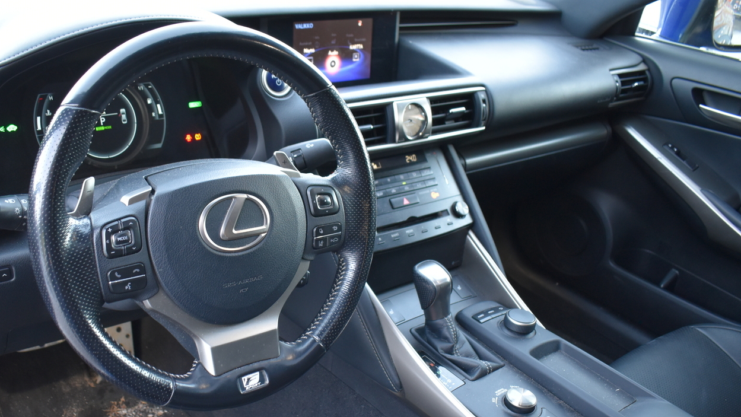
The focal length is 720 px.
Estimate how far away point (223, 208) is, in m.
0.672
